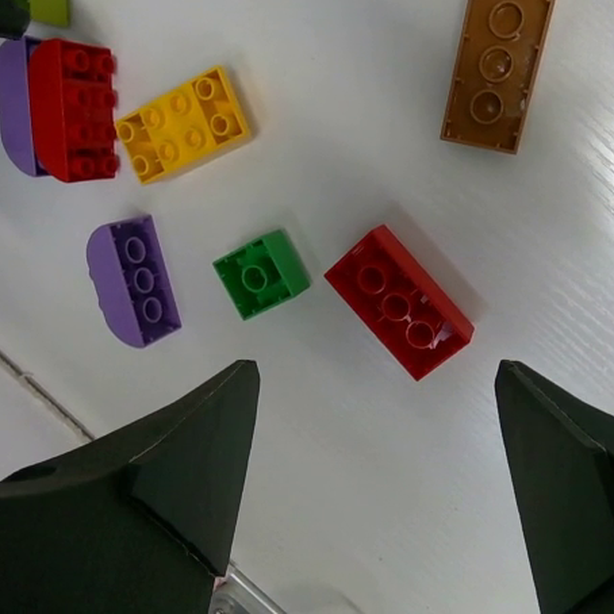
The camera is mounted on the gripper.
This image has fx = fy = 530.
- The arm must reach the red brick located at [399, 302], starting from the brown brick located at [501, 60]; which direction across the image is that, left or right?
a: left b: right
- a: left
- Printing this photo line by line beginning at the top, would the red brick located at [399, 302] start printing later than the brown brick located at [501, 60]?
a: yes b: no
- a: yes
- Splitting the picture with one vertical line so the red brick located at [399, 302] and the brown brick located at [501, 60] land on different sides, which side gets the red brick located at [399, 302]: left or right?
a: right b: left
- b: left
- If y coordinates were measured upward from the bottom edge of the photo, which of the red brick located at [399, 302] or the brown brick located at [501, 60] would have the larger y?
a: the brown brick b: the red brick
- a: the brown brick
